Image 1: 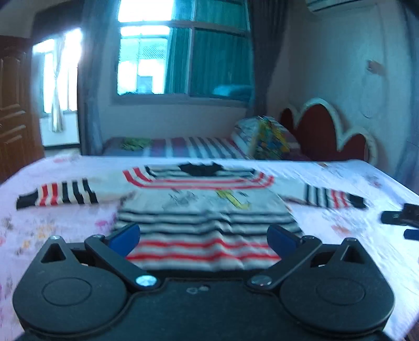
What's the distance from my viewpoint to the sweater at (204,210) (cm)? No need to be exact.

45 cm

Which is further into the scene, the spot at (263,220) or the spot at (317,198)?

the spot at (317,198)

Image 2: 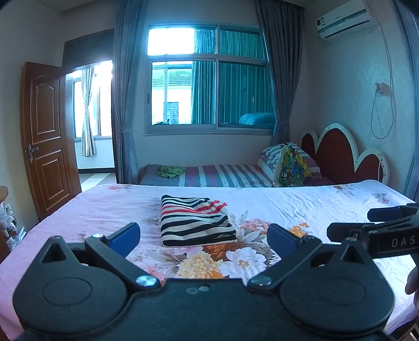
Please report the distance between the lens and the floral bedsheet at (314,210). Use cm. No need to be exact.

73 cm

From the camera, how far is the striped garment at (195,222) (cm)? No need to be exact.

56 cm

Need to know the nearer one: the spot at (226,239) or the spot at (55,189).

the spot at (226,239)

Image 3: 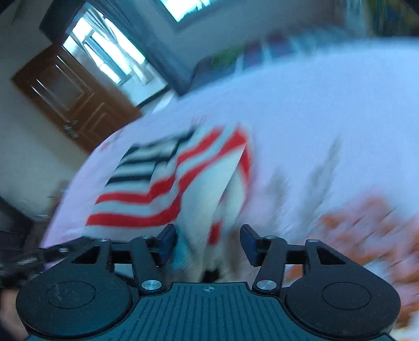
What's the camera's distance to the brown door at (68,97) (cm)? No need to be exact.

149 cm

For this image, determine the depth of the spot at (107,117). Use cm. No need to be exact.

186 cm

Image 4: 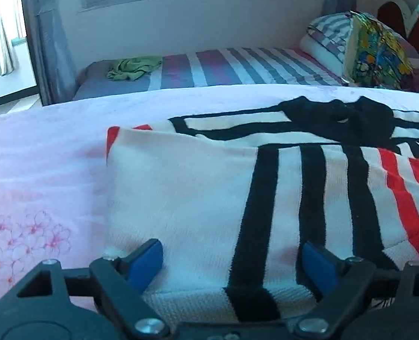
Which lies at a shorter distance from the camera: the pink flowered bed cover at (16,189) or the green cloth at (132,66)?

the pink flowered bed cover

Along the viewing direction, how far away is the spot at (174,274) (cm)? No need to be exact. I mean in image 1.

27 cm

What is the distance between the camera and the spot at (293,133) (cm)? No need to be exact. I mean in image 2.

224 cm

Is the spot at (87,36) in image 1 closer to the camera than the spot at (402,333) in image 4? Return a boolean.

false

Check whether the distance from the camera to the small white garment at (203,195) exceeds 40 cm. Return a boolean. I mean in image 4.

false

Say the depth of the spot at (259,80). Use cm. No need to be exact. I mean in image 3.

26 cm

